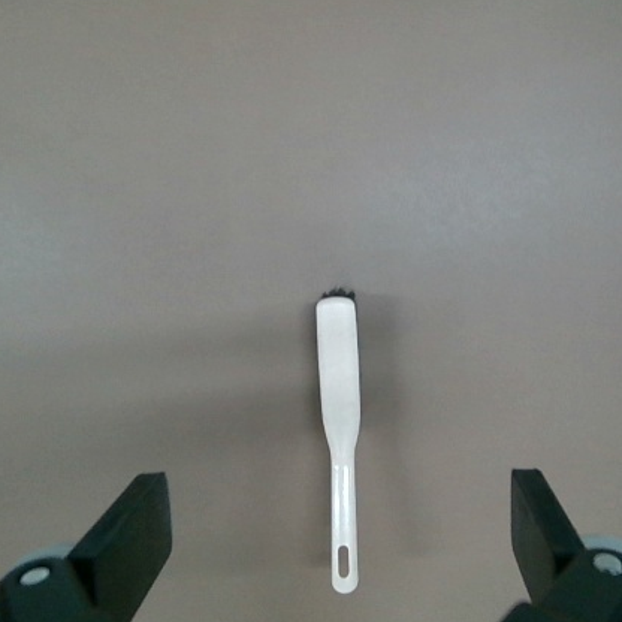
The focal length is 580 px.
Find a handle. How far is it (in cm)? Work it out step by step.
Position in the image: (343, 470)
Endpoints: (345, 461), (345, 592)
Apparent size = 592 − 461 = 131 px
True size ≈ 13.2 cm
Distance = focal length × true size / apparent size = 580 × 13.2 / 131 = 58.4 cm
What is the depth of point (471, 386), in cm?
61.0
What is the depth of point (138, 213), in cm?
60.9
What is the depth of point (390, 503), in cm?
61.7
